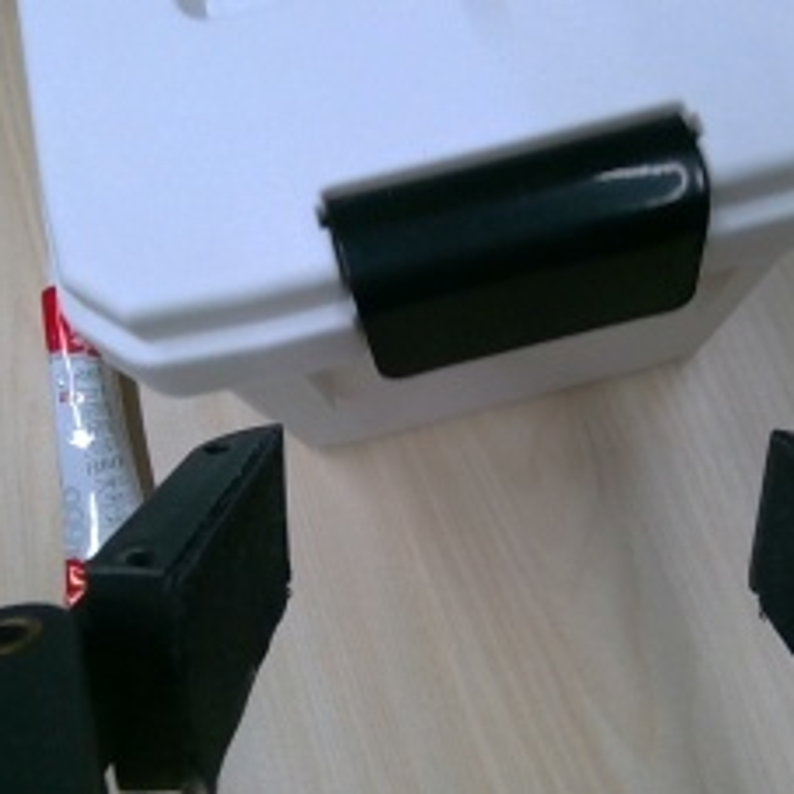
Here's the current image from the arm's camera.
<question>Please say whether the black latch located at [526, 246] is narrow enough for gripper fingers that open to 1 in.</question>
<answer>Nope.</answer>
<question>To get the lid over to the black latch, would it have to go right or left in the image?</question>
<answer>Right.</answer>
